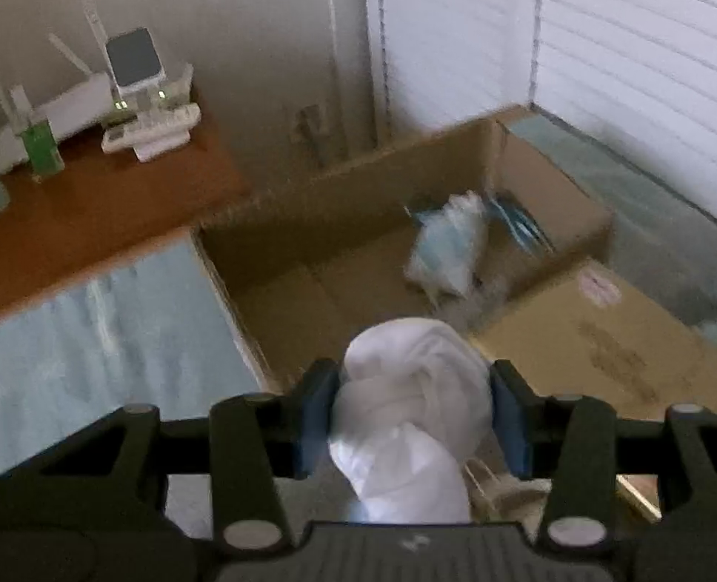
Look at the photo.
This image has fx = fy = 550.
The spot at (x=16, y=15) sits deeper in the scene than the spot at (x=387, y=337), by 517 millimetres.
Comparing how far the spot at (x=21, y=298) and the spot at (x=24, y=153) are from the camera, the farther is the spot at (x=24, y=153).
The z-distance from the camera to the spot at (x=625, y=329) is 252 millimetres.
The difference in camera distance, the spot at (x=435, y=32) minus the spot at (x=618, y=96), is 298 millimetres.
